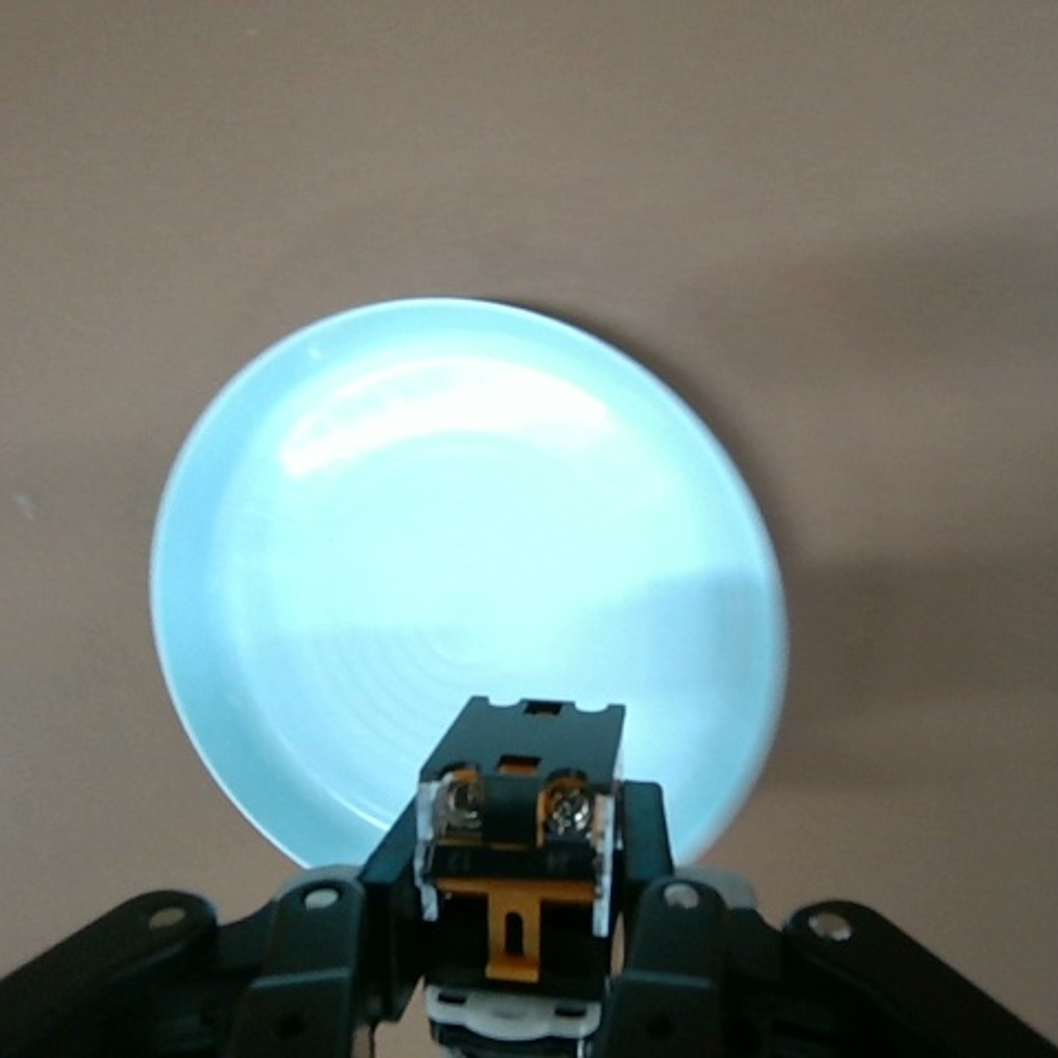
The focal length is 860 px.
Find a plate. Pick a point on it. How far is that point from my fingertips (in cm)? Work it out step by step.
Where the fingertips would meet: pixel (533, 861), depth ≈ 16.4 cm
Plate: pixel (439, 501), depth ≈ 24.7 cm
Forward = object depth - fingertip depth = 24.7 - 16.4 = 8.3 cm
Right of the fingertips ≈ -3.2 cm
Down from the fingertips ≈ -7.3 cm
Straight-line distance = √(forward² + right² + down²) = √(8.3² + (-3.2)² + (-7.3)²) = 11.5 cm
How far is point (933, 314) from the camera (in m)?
0.220
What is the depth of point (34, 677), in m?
0.295
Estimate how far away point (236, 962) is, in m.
0.108
